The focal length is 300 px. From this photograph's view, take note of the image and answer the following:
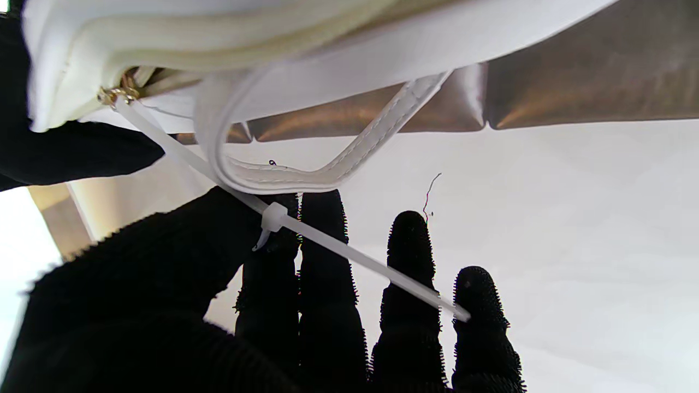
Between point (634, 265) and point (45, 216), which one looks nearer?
point (634, 265)

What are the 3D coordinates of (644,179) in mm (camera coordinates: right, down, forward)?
(353, -32, 343)

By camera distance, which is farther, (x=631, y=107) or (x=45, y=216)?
(x=45, y=216)

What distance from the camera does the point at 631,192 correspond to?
0.350 metres

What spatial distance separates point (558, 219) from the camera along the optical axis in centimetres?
38.7

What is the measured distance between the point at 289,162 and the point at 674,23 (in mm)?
509

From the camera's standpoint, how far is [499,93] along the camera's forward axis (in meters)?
0.380

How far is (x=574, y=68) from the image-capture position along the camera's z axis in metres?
0.344

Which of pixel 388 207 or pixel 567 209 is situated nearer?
pixel 567 209

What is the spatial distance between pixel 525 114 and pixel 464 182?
0.361 ft

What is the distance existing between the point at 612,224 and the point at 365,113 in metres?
0.352

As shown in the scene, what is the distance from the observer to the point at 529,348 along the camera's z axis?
43.9 centimetres

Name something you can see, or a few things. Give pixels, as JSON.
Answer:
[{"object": "white zip tie", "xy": [338, 251]}]

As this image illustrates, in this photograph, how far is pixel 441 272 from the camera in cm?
46.4

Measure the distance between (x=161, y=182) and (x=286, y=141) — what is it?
1.275 feet

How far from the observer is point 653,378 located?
38.3 centimetres

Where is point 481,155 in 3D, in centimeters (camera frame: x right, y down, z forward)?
(19.0, -7.0, 40.6)

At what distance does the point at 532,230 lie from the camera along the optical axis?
0.401 m
